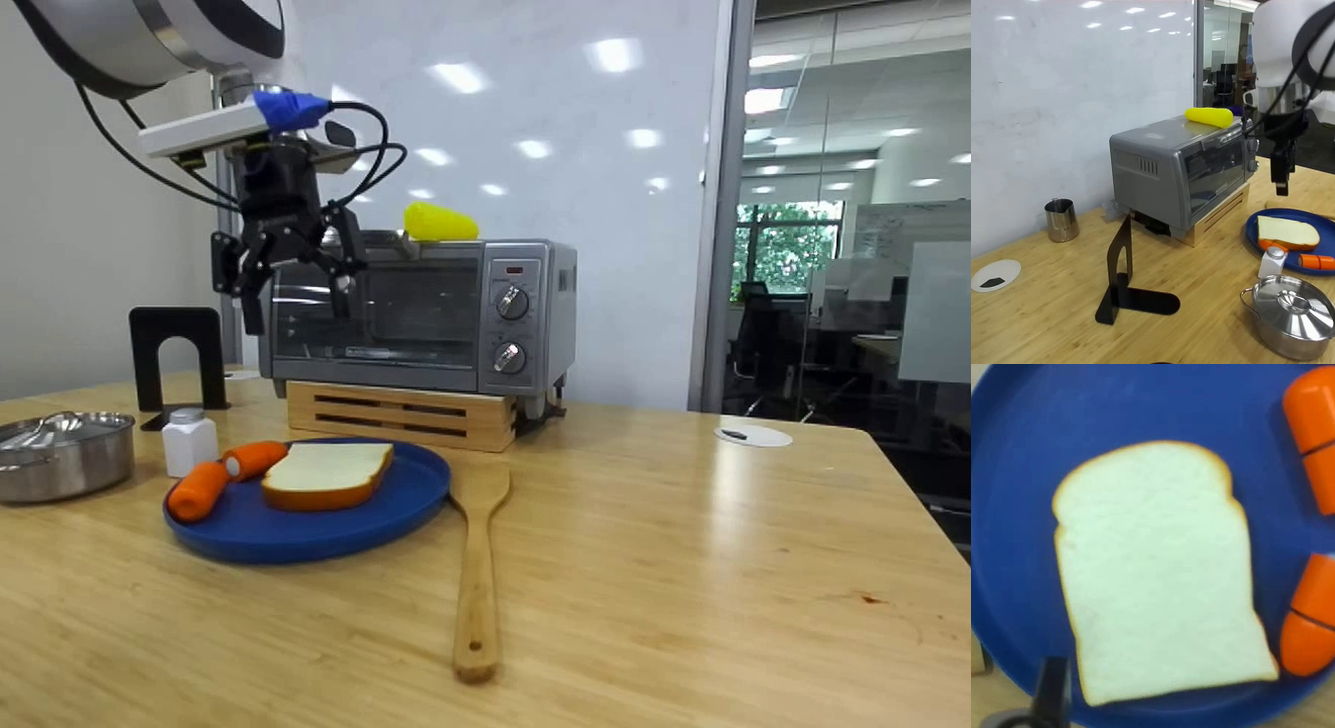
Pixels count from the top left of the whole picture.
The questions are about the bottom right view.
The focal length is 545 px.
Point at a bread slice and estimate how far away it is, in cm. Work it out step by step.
Pixel: (1165, 578)
Edges: (1134, 445), (1182, 690)
Apparent size = √((1182 − 1134)² + (690 − 445)²) = 250 px
Real size ≈ 13.2 cm
Distance = focal length × real size / apparent size = 545 × 13.2 / 250 = 28.8 cm
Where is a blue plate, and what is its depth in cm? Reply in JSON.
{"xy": [1120, 386], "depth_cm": 29.7}
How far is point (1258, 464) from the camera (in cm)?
29.1
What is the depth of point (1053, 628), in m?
0.33
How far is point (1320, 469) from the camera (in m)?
0.27
